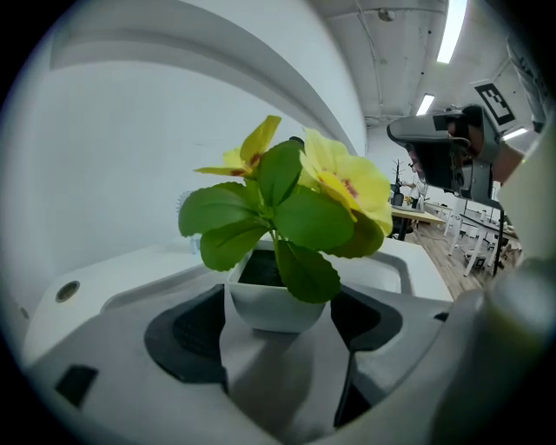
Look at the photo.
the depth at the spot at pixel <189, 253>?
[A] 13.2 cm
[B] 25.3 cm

[B]

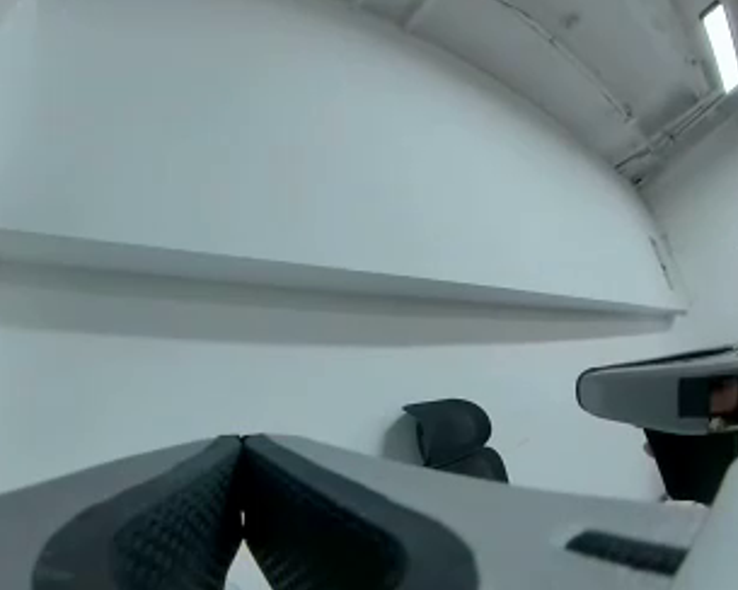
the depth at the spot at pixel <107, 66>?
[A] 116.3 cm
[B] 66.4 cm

[B]

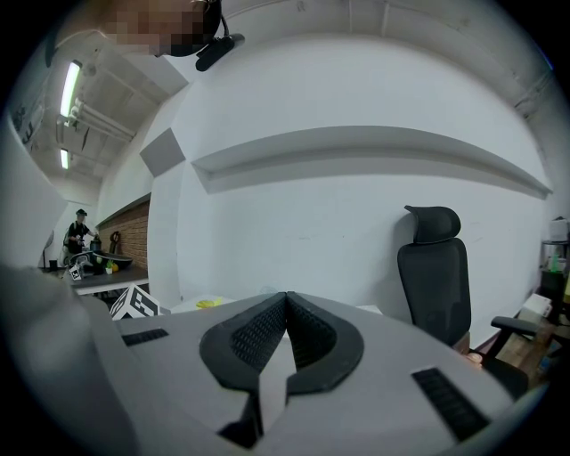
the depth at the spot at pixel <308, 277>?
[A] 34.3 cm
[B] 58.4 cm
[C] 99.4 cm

[B]

